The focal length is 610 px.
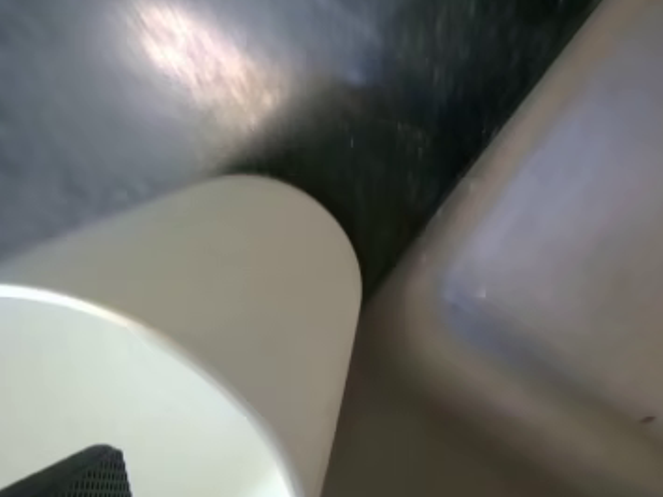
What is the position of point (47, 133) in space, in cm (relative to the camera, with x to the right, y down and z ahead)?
(-7.3, -3.0, 17.4)

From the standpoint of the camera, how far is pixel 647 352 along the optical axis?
0.356 metres

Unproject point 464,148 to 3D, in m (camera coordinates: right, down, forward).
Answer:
(0.033, -0.024, 0.148)

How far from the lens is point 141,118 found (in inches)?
6.51

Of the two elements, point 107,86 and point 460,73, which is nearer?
point 460,73

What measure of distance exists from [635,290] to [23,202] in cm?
30.9

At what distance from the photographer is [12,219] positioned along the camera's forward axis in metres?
0.189

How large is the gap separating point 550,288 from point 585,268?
24mm

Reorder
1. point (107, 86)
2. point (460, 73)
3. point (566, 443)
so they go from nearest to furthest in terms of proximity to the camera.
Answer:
point (460, 73) → point (107, 86) → point (566, 443)

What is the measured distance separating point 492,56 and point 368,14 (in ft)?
0.095

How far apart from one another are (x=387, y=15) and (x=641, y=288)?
0.274m

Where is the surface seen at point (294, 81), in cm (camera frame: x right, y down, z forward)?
(-0.8, -3.9, 14.8)

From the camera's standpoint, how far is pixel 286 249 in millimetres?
128

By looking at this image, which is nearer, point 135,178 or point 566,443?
point 135,178

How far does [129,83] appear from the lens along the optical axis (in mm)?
158

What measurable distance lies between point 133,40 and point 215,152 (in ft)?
0.102

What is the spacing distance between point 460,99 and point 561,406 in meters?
0.303

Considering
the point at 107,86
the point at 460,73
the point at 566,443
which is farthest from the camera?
the point at 566,443

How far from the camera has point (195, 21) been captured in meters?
0.149

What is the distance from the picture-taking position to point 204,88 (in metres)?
0.157

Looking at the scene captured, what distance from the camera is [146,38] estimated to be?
0.505 feet

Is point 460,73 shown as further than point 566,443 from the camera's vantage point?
No

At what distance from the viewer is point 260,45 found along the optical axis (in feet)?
0.481
